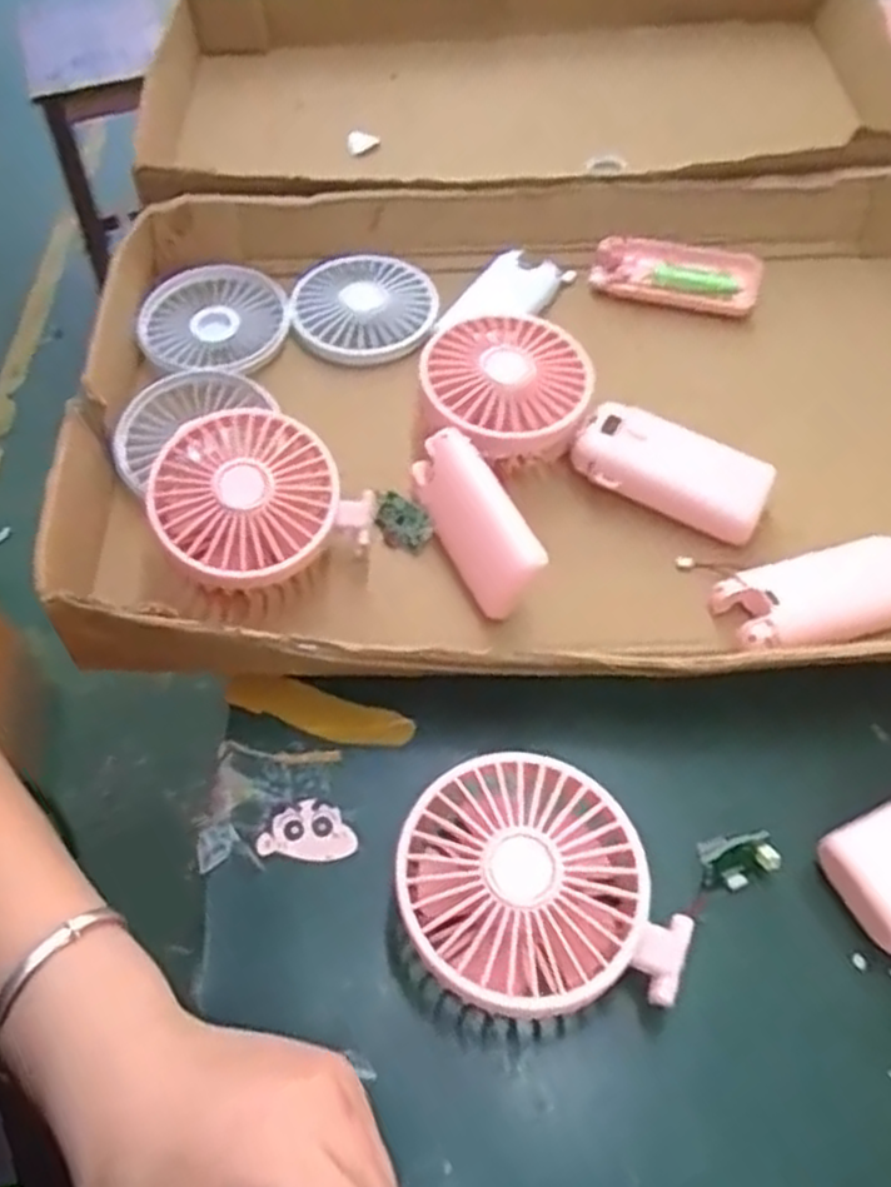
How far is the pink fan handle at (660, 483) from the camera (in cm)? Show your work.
Edges: (579, 431), (765, 512)
Physical span ≈ 10.1 cm
Apparent span = √((765 - 579)² + (512 - 431)²) = 203 px
Focal length ≈ 920 px
Distance = focal length · physical span / apparent span = 920 · 10.1 / 203 = 45.8 cm
